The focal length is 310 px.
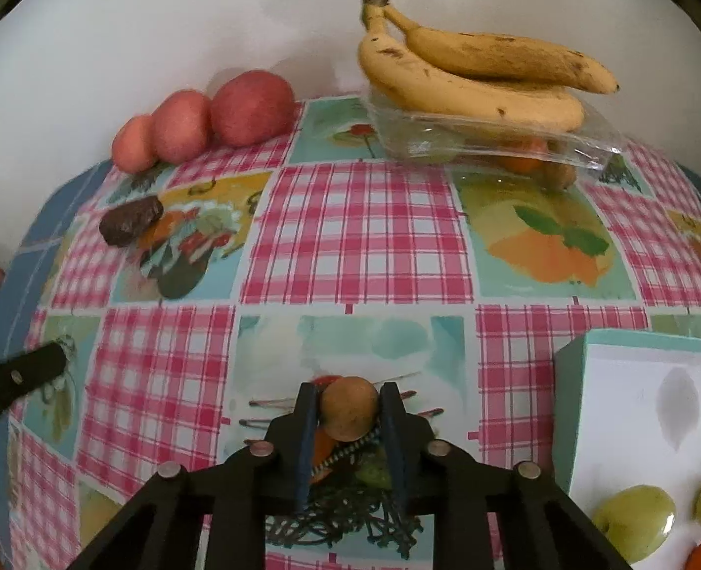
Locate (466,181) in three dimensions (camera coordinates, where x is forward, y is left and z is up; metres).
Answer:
(0.190, -0.080, 0.073)

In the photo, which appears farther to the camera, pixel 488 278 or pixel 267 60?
pixel 267 60

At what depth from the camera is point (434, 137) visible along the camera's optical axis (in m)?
0.156

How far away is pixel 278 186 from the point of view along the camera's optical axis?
0.208m

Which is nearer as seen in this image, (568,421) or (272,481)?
(272,481)

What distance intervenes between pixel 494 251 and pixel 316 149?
16.1 cm

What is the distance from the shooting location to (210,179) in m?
0.229

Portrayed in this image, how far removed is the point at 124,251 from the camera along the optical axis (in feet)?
0.655

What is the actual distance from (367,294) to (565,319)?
10.7 centimetres

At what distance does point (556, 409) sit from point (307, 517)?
123 millimetres

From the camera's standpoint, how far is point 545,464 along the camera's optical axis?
100 millimetres

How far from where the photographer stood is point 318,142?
0.238 metres

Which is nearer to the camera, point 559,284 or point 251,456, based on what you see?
point 251,456

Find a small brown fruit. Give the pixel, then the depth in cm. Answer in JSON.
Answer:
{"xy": [349, 406], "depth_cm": 10.8}

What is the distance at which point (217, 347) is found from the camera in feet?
0.489

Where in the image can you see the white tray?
[618, 403]

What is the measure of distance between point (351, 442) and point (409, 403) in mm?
31

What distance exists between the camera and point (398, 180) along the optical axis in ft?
0.644

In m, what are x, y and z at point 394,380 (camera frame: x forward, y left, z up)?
(0.131, -0.020, -0.042)
